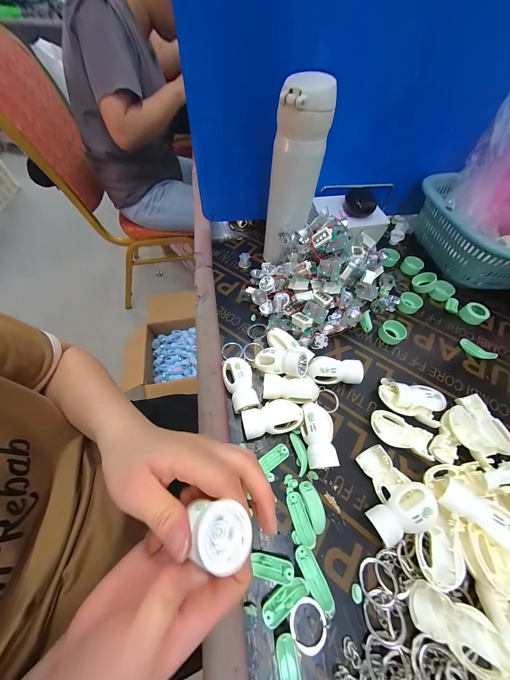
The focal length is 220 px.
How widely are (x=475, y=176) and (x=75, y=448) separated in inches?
27.87

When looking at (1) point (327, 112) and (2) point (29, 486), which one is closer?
(2) point (29, 486)

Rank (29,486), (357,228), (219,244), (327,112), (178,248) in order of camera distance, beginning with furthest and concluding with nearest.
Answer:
(178,248) > (219,244) > (357,228) > (327,112) > (29,486)

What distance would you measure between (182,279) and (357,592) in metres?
1.47

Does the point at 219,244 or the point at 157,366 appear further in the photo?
the point at 157,366

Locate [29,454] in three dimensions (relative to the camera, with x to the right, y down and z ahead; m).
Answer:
(-0.223, 0.113, 0.218)

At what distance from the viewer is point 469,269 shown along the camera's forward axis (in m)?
0.35

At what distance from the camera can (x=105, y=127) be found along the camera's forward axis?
0.64 metres

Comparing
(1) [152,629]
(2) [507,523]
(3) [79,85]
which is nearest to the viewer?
(1) [152,629]

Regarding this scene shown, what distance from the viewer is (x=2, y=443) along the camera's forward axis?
0.648 feet

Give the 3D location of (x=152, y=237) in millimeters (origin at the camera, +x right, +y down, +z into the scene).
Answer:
(-431, -428, 926)

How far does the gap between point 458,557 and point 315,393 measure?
175 millimetres

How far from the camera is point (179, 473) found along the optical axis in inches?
5.90

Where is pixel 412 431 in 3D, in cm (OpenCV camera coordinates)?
(17.7, 10.3, 24.9)

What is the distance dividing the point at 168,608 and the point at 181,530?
4.2 cm

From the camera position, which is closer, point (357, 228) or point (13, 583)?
point (13, 583)

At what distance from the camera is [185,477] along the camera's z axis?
14.9cm

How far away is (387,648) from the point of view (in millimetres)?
172

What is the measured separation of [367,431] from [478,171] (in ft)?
1.50

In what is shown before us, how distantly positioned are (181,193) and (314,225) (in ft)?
2.40

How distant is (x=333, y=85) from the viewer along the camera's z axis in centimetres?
21.9

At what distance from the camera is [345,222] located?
34.3cm

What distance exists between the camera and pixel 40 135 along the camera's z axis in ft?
2.23
